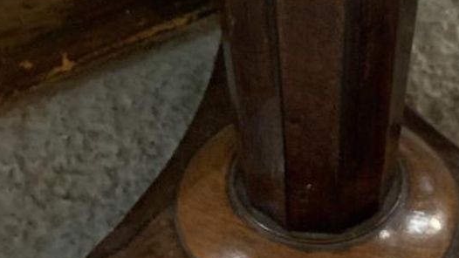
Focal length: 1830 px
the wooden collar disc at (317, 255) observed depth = 0.81 m.
